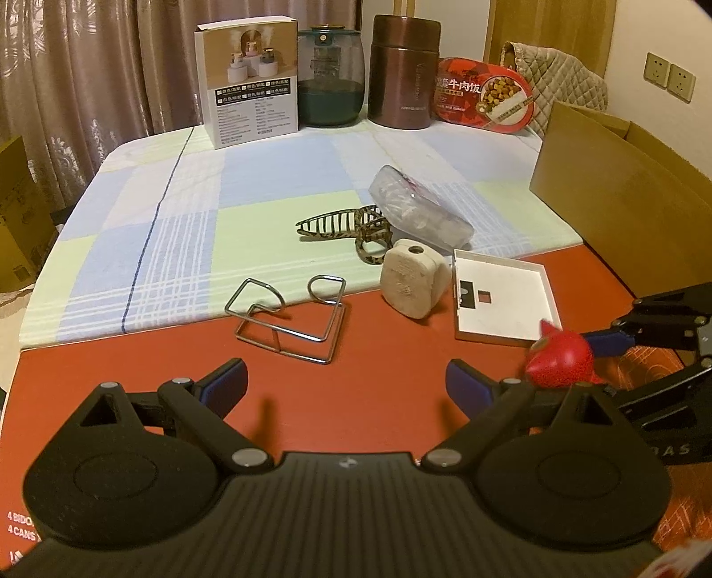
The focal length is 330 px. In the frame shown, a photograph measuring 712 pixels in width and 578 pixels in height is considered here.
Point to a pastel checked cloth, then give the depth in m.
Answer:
(178,214), 0.313 m

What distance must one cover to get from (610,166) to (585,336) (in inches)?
8.03

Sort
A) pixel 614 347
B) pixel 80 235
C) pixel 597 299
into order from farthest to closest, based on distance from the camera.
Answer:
pixel 80 235 > pixel 597 299 > pixel 614 347

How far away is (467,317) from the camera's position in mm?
233

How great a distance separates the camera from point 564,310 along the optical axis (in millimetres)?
240

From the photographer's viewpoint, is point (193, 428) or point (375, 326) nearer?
point (193, 428)

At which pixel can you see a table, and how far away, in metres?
(378, 391), 0.194 metres

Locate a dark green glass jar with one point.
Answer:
[328, 76]

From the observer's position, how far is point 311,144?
437 millimetres

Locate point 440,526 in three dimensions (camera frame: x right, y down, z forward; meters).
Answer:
(0.015, 0.039, 0.042)

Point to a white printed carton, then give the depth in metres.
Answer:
(247, 80), 0.378 metres

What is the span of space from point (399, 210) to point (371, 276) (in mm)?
56

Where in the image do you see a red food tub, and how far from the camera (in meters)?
(483,96), 0.501 meters

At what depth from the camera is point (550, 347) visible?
161mm

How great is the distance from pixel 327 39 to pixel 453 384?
0.473 meters

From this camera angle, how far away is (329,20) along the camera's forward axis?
1.058 meters

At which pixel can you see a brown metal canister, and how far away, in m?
(403, 74), 0.437 m

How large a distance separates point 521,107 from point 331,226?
48.2 centimetres

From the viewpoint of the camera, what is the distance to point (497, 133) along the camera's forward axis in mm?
532

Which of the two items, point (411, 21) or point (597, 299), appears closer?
point (597, 299)

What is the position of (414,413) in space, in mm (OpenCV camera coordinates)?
(39, 77, 184)

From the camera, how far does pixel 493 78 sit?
47.9 cm

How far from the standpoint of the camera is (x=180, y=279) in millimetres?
249
